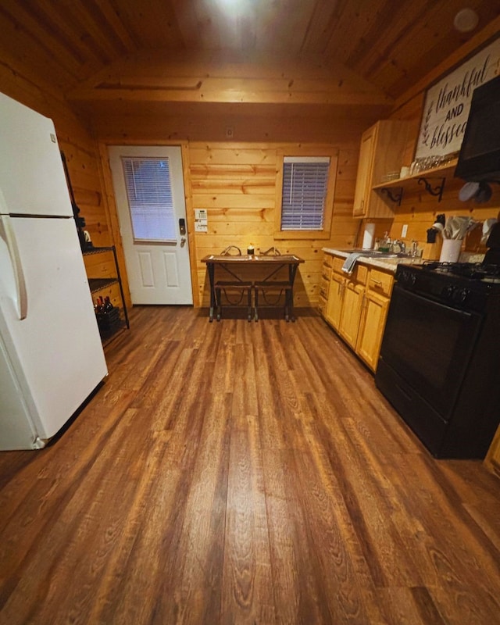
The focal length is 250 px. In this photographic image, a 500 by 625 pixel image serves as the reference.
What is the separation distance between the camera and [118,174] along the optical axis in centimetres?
326

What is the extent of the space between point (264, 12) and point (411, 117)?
1.68 meters

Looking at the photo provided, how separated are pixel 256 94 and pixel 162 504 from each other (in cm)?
362

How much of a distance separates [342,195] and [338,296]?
5.02ft

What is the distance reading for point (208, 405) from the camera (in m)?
1.78

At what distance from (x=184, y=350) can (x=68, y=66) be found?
2982mm

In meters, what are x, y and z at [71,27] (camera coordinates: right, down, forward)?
(-1.50, -2.40, 2.10)

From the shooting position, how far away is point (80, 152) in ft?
9.46

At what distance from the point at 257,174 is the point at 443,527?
3.60 m

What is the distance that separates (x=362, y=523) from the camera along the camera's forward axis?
1.09 meters

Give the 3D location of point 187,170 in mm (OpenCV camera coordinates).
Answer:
(-820, -1849, 3248)

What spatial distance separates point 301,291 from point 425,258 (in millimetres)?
1846

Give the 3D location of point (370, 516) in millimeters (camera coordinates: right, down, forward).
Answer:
(541, 912, 1116)

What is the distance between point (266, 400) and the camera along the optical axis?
6.04ft

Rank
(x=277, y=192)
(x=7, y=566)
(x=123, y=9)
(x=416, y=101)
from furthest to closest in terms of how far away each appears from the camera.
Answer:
1. (x=277, y=192)
2. (x=416, y=101)
3. (x=123, y=9)
4. (x=7, y=566)

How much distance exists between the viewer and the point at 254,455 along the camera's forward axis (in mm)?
1401

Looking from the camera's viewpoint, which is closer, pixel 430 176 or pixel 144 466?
pixel 144 466

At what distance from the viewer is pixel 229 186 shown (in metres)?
3.32

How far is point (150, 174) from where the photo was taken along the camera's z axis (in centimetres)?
328

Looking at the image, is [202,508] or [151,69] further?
[151,69]

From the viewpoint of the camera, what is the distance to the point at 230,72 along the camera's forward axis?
105 inches

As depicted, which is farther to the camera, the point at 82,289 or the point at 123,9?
the point at 123,9

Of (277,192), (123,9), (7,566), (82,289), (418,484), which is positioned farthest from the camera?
(277,192)
